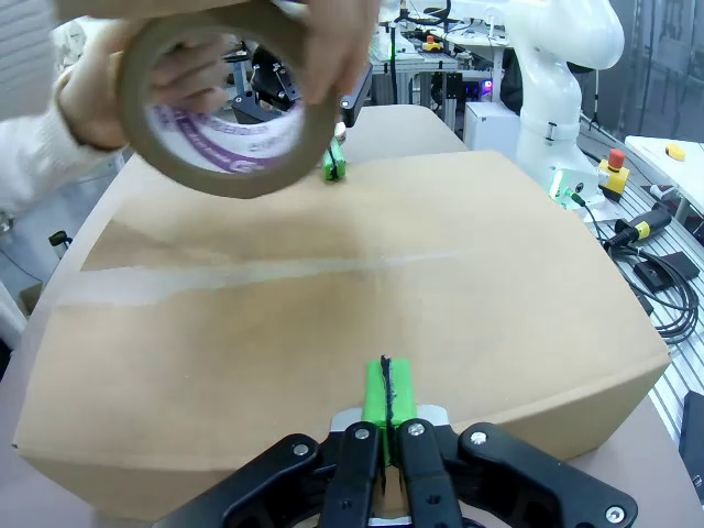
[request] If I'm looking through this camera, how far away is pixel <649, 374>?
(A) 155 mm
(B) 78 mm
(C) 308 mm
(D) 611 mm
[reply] A
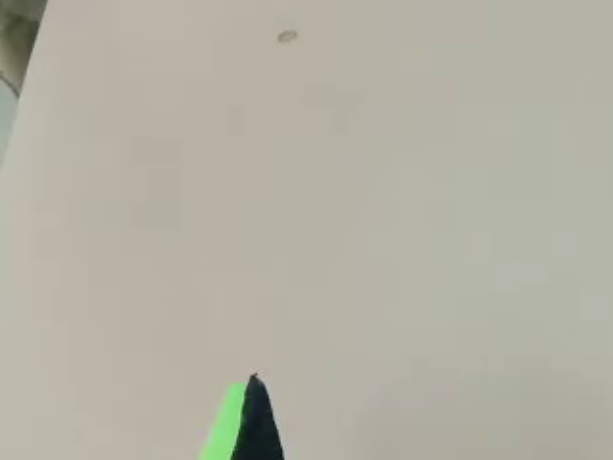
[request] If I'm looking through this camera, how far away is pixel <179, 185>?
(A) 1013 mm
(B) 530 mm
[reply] B
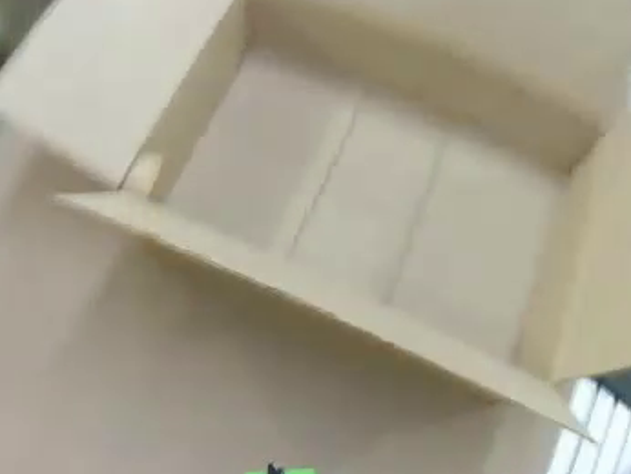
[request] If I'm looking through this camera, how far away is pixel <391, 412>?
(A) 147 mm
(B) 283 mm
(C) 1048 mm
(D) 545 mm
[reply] D
